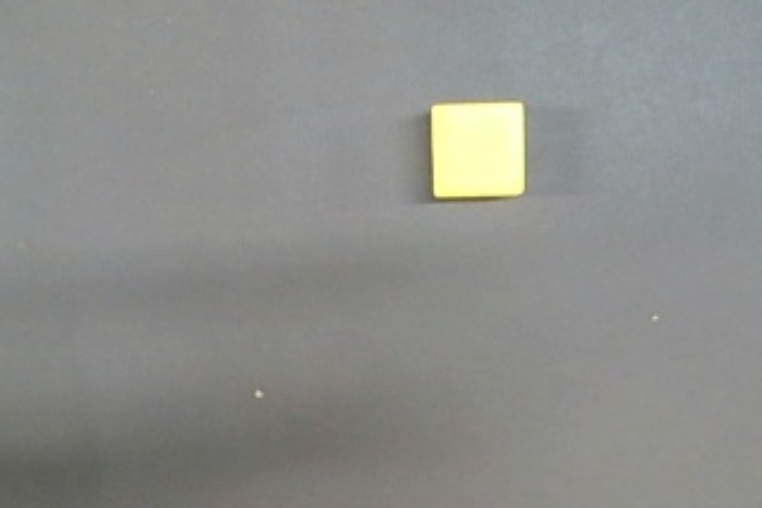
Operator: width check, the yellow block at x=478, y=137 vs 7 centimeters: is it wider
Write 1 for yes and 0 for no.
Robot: 0
